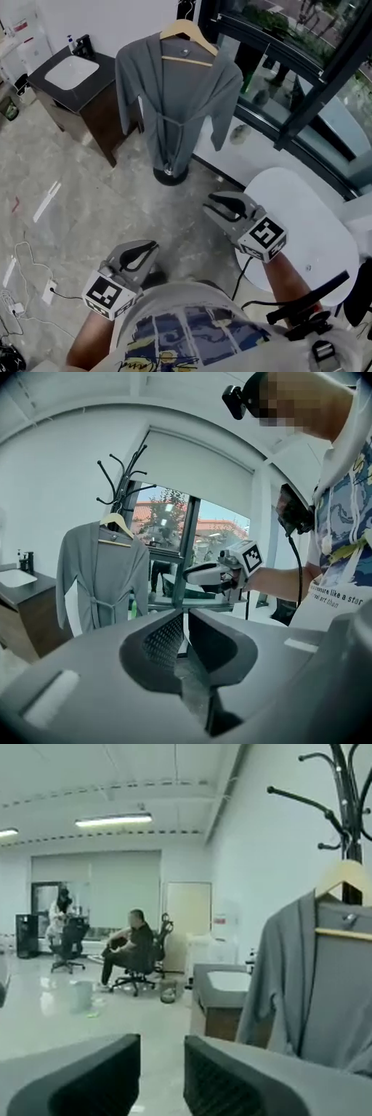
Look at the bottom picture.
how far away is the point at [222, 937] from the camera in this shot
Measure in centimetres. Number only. 224.9
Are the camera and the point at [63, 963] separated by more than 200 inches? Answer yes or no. no
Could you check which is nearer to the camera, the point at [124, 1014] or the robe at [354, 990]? robe at [354, 990]
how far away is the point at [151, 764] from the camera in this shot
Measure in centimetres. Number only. 208.9
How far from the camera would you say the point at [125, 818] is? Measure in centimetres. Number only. 282.9
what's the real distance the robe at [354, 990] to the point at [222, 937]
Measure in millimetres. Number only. 1889
